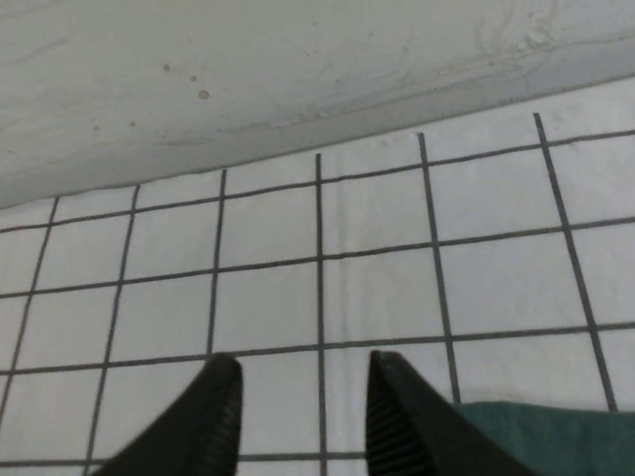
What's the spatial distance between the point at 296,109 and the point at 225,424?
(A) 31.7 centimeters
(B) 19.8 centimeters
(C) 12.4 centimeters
(B) 19.8 centimeters
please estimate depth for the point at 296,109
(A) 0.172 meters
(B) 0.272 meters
(B) 0.272 meters
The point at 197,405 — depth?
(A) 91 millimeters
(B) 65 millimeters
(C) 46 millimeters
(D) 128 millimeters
(A) 91 millimeters
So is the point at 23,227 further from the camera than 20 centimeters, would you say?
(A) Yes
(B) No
(A) Yes
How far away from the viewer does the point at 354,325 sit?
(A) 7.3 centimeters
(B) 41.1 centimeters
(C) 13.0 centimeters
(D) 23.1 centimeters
(D) 23.1 centimeters
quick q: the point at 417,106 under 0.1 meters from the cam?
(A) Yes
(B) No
(B) No
